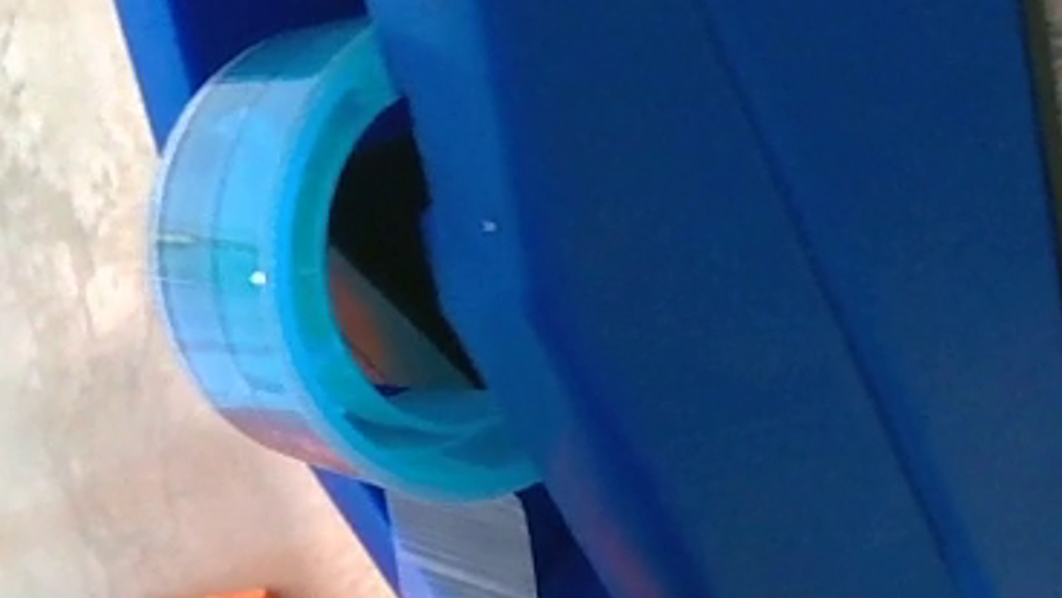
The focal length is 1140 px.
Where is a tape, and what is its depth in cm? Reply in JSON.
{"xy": [264, 143], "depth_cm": 7.8}
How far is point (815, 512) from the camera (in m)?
0.09
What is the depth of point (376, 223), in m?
0.08
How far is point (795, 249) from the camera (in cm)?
8.6
